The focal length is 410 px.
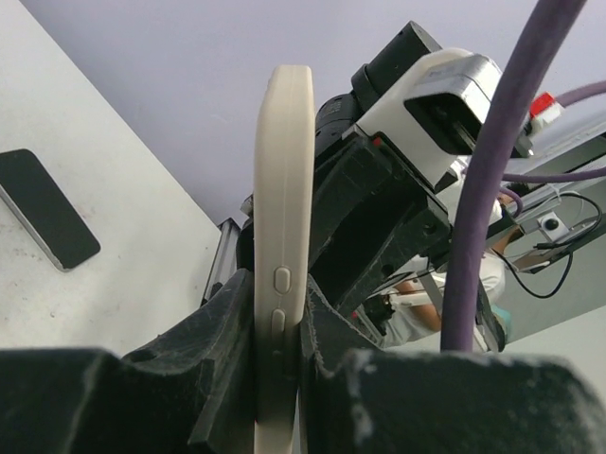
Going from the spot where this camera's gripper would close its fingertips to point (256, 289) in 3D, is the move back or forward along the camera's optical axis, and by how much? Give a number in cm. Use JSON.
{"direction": "back", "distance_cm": 5.5}

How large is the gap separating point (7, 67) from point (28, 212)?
0.231 metres

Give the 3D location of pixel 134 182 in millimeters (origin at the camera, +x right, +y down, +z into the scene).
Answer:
(-269, -72, 647)

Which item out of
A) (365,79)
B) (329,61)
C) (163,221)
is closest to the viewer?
(365,79)

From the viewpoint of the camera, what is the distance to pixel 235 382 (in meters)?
0.082

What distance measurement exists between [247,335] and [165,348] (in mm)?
25

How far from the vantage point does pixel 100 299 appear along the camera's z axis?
467mm

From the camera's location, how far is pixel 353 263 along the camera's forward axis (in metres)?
0.224

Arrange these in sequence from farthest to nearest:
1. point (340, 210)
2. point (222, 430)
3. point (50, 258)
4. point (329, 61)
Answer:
1. point (329, 61)
2. point (50, 258)
3. point (340, 210)
4. point (222, 430)

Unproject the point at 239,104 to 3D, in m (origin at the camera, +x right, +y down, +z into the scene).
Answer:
(-0.118, -0.225, 0.751)

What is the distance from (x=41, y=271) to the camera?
41.5cm

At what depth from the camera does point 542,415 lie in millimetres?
31

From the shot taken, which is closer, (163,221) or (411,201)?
(411,201)

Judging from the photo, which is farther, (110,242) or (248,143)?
(248,143)

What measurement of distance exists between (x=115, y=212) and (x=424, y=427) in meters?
0.603

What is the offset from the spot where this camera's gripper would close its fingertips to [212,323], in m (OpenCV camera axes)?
(-0.011, 0.003, -0.057)

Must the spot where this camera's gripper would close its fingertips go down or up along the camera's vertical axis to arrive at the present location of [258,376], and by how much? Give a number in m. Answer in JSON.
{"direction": "down", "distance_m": 0.018}

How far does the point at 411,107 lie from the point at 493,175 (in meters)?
0.115

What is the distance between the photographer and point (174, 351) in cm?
7.4

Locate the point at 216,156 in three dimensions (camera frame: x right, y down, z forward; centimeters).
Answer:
(-17.0, -13.8, 79.8)

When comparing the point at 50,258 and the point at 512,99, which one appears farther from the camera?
the point at 50,258

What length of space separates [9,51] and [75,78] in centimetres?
10.9

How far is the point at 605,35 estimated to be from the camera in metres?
0.772

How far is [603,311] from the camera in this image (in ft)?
7.609

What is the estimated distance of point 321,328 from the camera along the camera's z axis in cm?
9.0

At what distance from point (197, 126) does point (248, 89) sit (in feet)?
0.393

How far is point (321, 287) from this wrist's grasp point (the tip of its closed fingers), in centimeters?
8.3
